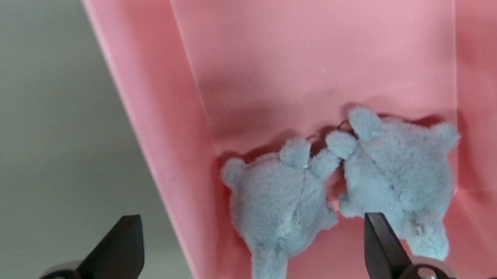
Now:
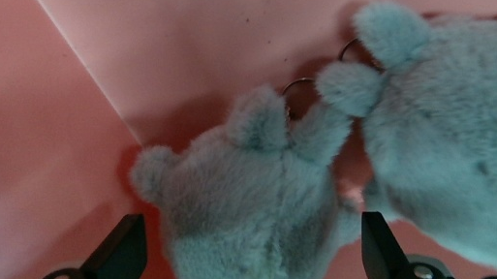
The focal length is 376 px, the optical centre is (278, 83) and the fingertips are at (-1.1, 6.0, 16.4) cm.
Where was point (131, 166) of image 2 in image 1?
[222, 166]
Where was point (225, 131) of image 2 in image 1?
[278, 155]
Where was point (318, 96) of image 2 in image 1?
[325, 145]
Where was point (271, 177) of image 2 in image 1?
[299, 181]
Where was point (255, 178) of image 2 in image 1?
[292, 180]
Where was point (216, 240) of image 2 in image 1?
[270, 206]
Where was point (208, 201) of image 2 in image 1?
[268, 188]
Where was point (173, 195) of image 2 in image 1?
[248, 183]
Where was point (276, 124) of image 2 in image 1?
[305, 156]
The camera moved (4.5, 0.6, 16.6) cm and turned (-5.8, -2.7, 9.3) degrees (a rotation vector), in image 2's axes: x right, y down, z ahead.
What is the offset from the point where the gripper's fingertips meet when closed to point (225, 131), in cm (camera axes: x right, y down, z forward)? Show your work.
Match in image 1: (278, 155)
Lens distortion: small
Without the rotation = (278, 155) rotated by (5.8, 2.7, -9.3) degrees = (304, 114)
Disparity in x = 304 − 225 = 79 px
Pixels from centre = 304 − 278 = 26 px
Depth = (focal length × move right − pixels from centre × move ahead) / disparity = (376 × 4.5 − 26 × 16.6) / 79 = (1692 − 431.6) / 79 = 1260.4 / 79 = 16.0 cm
Right of the camera = (x − centre x) × depth / focal length = (225 − 278) × 16.0 / 376 = -2.3 cm
Down from the camera = (y − centre y) × depth / focal length = (131 − 83) × 16.0 / 376 = 2.0 cm
From the fingertips = (right, down, depth) − fingertips = (-2.3, 2.0, 16.0) − (-1.1, 6.0, 16.4) = (-1.2, -4.0, -0.4) cm
Between the fingers? no
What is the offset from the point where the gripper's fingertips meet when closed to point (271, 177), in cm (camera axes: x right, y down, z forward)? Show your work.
Match in image 1: (299, 181)
Lens distortion: small
Without the rotation = (299, 181) rotated by (5.8, 2.7, -9.3) degrees = (328, 136)
Disparity in x = 328 − 271 = 57 px
Pixels from centre = 328 − 278 = 50 px
Depth = (focal length × move right − pixels from centre × move ahead) / disparity = (376 × 4.5 − 50 × 16.6) / 57 = (1692 − 830) / 57 = 862 / 57 = 15.1 cm
Right of the camera = (x − centre x) × depth / focal length = (271 − 278) × 15.1 / 376 = -0.3 cm
Down from the camera = (y − centre y) × depth / focal length = (177 − 83) × 15.1 / 376 = 3.8 cm
From the fingertips = (right, down, depth) − fingertips = (-0.3, 3.8, 15.1) − (-1.1, 6.0, 16.4) = (0.8, -2.2, -1.3) cm
Between the fingers? no
